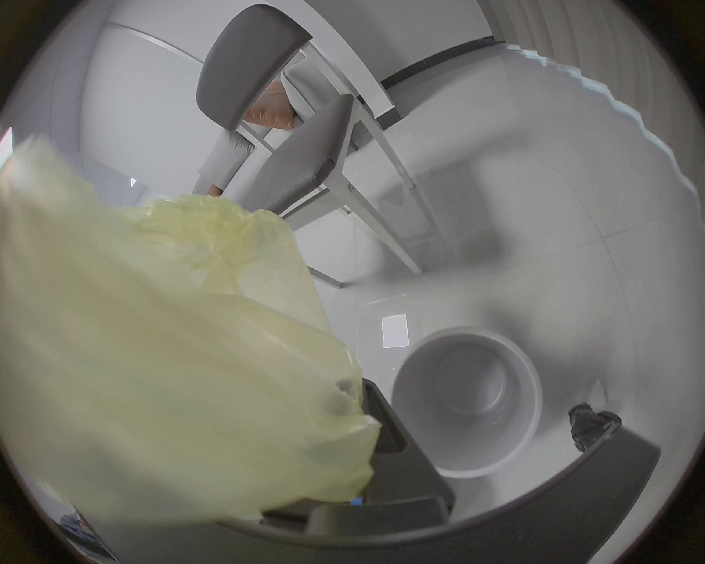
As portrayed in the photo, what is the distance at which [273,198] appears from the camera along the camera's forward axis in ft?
1.032

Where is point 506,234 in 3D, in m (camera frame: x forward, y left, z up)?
(0.433, -0.432, 0.133)

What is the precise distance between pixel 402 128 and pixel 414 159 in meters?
0.334

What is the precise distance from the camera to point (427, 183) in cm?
65.7

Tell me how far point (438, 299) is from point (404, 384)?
28.8 centimetres

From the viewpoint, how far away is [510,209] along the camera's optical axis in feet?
1.437

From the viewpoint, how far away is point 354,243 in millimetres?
796

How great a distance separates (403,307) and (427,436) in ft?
1.174

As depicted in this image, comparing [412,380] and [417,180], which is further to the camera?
[417,180]

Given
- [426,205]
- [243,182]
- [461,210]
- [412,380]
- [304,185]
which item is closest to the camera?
[304,185]

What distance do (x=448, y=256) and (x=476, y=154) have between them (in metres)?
0.444

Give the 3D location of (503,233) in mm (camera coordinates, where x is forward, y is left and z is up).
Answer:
(439, -427, 137)

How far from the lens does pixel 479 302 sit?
43.7 cm

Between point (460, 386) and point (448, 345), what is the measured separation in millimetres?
164

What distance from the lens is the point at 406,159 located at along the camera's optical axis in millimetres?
769

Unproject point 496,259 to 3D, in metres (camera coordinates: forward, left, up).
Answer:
(0.435, -0.391, 0.061)

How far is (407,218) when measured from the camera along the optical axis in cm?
66.5

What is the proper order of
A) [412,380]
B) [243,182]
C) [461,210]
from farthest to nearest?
[243,182]
[461,210]
[412,380]

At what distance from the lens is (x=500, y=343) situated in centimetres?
21.1

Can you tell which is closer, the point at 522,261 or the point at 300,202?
the point at 300,202

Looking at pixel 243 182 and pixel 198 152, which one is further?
pixel 198 152

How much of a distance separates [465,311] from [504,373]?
7.21 inches

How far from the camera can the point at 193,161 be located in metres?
1.532
